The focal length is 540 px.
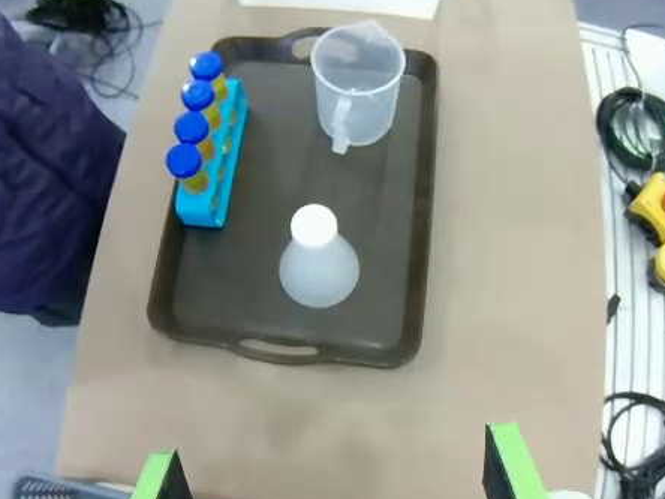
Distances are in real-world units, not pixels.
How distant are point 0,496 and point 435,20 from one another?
66.27 inches

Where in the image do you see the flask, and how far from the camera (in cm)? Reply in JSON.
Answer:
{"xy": [318, 252], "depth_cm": 47.2}

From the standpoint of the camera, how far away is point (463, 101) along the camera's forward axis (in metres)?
0.660

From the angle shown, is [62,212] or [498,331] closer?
[498,331]

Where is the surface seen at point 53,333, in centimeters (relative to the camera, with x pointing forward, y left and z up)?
(148.4, 84.4, -24.4)

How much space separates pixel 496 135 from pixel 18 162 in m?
0.569

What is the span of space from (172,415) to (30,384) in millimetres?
1183

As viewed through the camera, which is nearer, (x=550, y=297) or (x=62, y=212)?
(x=550, y=297)

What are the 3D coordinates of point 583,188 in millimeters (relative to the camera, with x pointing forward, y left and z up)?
(623, -310, 80)

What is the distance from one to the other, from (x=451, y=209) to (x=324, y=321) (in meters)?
0.195

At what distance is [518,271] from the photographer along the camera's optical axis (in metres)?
0.589

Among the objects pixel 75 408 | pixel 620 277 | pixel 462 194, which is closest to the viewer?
pixel 75 408

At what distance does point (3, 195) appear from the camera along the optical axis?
54.7 centimetres

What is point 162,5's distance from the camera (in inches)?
73.98

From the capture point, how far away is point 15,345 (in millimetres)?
1472

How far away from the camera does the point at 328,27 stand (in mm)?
702

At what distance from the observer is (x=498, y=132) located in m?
0.646

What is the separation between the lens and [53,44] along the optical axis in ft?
5.580
